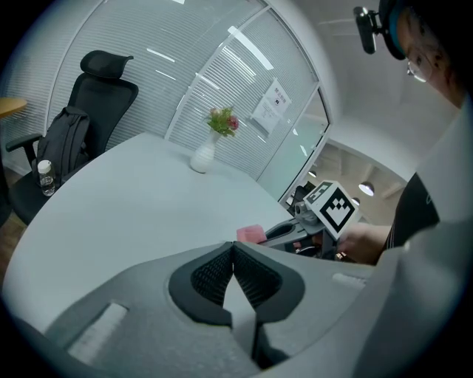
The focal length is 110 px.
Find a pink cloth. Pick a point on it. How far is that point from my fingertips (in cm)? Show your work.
Where the fingertips would meet: pixel (243, 238), depth ≈ 11.0 cm
Pink cloth: pixel (251, 235), depth ≈ 20.0 cm
Ahead = object depth - fingertip depth = 20.0 - 11.0 = 9.0 cm
Right of the fingertips ≈ 2.3 cm
Down from the fingertips ≈ 3.8 cm
Straight-line distance = √(ahead² + right² + down²) = √(9.0² + 2.3² + 3.8²) = 10.0 cm
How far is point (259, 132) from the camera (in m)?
1.09
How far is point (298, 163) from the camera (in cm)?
180.0
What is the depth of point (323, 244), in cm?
13.4
